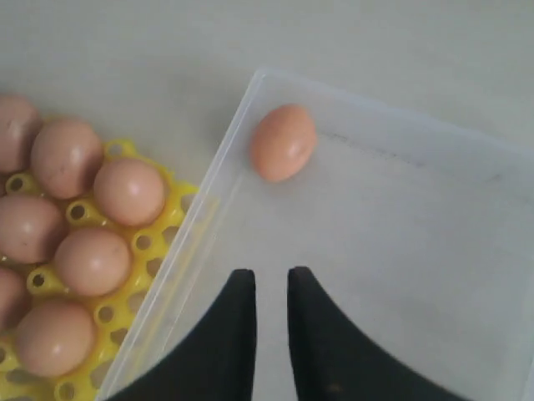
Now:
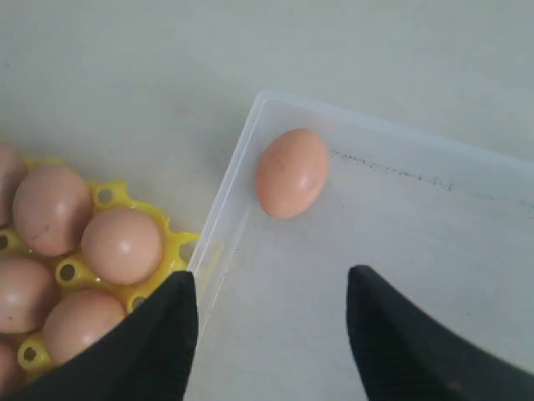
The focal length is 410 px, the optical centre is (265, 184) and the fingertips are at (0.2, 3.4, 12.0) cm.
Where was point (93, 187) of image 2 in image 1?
[104, 142]
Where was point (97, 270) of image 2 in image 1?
[105, 211]
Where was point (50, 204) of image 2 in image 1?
[65, 149]
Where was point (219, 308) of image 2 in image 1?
[210, 259]
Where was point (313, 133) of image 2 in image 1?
[303, 109]
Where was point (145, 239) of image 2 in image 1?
[151, 187]
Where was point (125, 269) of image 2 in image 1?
[132, 211]
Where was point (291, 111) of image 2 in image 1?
[285, 88]
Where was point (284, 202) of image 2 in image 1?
[275, 167]
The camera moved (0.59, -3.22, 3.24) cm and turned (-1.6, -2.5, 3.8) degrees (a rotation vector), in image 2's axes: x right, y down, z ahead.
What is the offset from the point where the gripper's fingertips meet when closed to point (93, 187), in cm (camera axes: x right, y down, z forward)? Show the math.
In image 1: (104, 142)
Lens distortion: small
Corrected for the turn = (104, 142) rotated by (1.6, 2.5, -3.8) degrees = (121, 141)
Disparity in y = 141 - 187 = -46 px
Pixels from centre = 141 - 184 = -43 px
Depth = (focal length * move down - pixels from centre * move ahead) / disparity = (410 * (-3.22) - (-43) * 3.24) / (-46) = (-1320.2 - (-139.32)) / (-46) = -1180.88 / (-46) = 25.7 cm
Right of the camera = (x - centre x) * depth / focal length = (93 - 265) * 25.7 / 410 = -10.8 cm
Down from the camera = (y - centre y) * depth / focal length = (187 - 184) * 25.7 / 410 = 0.2 cm
Offset = (right, down, depth) - fingertips = (-10.8, 0.2, 25.7) - (0.2, 3.4, 12.0) = (-11.0, -3.2, 13.7) cm
Would closing now pinch that exact spot? no
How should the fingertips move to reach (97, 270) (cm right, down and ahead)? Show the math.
In image 1: (105, 211)
Lens distortion: small
Corrected for the turn = (105, 211) rotated by (1.6, 2.5, -3.8) degrees = (127, 209)
Disparity in y = 209 - 270 = -61 px
Pixels from centre = 209 - 184 = 25 px
Depth = (focal length * move down - pixels from centre * move ahead) / disparity = (410 * (-3.22) - 25 * 3.24) / (-61) = (-1320.2 - 81) / (-61) = -1401.2 / (-61) = 23.0 cm
Right of the camera ≈ -9.3 cm
Down from the camera ≈ 4.7 cm
Offset = (right, down, depth) - fingertips = (-9.3, 4.7, 23.0) - (0.2, 3.4, 12.0) = (-9.5, 1.3, 11.0) cm
Would closing now pinch that exact spot? no
